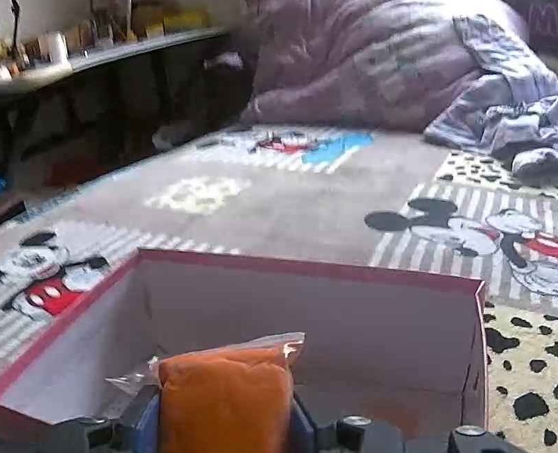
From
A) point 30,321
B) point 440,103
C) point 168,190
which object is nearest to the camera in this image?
point 30,321

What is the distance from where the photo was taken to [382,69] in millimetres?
1094

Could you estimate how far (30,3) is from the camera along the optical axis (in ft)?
5.57

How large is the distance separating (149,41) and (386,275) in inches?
58.62

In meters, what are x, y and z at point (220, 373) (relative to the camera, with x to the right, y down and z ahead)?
(-0.013, 0.034, 0.117)

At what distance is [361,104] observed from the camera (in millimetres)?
1102

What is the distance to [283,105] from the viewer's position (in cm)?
118.2

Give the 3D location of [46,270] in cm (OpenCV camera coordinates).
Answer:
(-29.6, 5.2, 61.5)

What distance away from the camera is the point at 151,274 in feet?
1.38

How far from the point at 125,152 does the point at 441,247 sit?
1.67m

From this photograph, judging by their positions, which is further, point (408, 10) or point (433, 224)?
point (408, 10)

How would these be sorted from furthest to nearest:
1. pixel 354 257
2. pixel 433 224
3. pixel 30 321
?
1. pixel 433 224
2. pixel 354 257
3. pixel 30 321

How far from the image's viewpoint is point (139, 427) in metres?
0.09

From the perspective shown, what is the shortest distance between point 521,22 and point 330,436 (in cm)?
150.0

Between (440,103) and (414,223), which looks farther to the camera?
(440,103)

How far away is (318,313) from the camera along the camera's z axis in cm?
38.6

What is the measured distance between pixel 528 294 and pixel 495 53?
0.76 metres

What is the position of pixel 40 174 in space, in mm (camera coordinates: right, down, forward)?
(-895, -214, 1811)

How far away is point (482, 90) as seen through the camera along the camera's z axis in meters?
1.00

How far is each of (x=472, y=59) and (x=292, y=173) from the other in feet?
1.77

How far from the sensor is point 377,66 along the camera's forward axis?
3.603ft

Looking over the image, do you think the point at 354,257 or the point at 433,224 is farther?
the point at 433,224

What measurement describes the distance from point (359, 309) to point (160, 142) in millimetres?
1483
